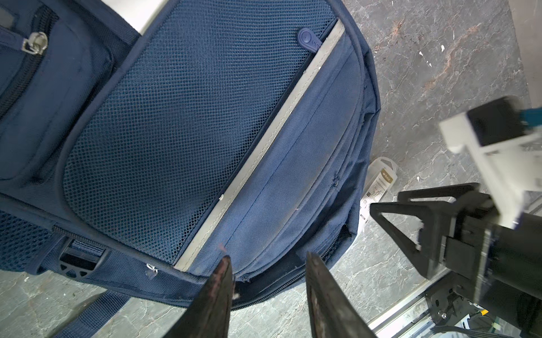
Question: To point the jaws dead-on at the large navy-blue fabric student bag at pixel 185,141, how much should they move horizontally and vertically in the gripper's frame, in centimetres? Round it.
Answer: left: 6 centimetres; up: 4 centimetres

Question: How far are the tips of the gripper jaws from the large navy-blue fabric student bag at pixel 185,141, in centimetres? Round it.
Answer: 10 centimetres

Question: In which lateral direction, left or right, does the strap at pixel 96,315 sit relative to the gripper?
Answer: left

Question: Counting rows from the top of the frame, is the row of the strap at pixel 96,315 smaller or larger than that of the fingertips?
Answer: larger

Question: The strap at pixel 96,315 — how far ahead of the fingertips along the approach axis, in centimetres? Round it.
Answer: 5 centimetres

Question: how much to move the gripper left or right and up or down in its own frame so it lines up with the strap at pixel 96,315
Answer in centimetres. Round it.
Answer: left: 19 centimetres; down: 14 centimetres

